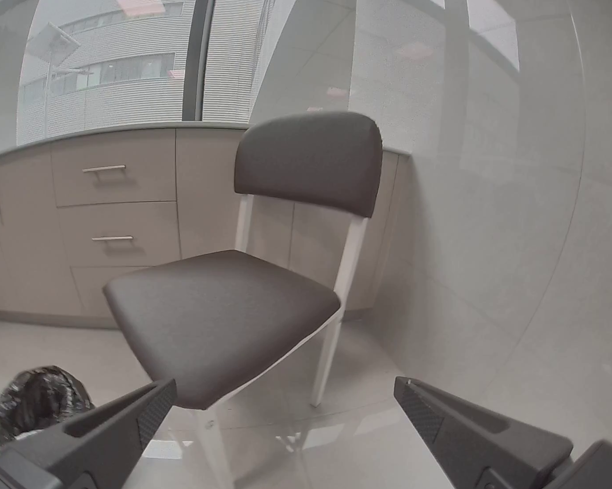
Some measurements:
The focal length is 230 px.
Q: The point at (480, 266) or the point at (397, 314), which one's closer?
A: the point at (480, 266)
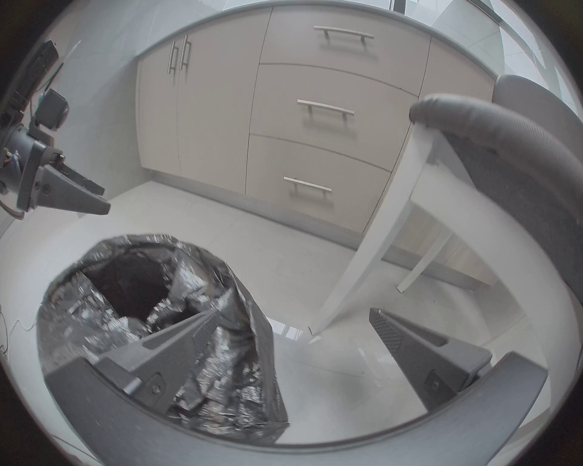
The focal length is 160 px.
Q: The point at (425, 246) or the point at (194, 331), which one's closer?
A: the point at (194, 331)
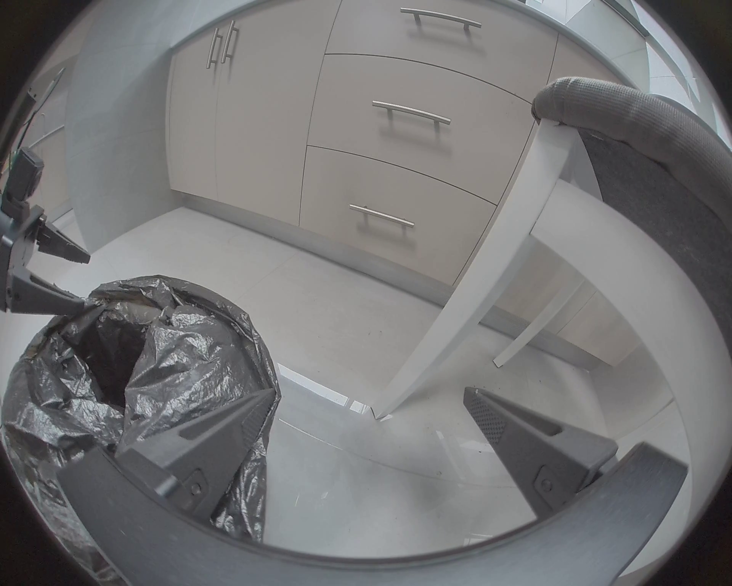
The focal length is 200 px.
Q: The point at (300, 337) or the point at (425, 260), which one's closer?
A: the point at (300, 337)
